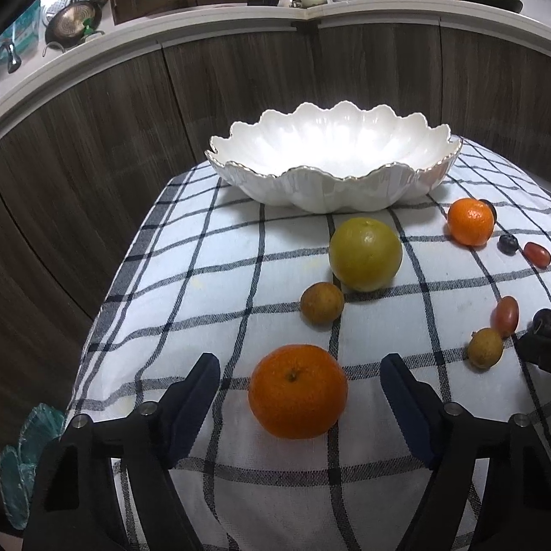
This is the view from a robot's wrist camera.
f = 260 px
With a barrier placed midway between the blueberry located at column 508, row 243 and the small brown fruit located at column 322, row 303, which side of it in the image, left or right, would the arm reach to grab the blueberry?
right
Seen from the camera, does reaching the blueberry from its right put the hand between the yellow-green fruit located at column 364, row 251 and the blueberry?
no
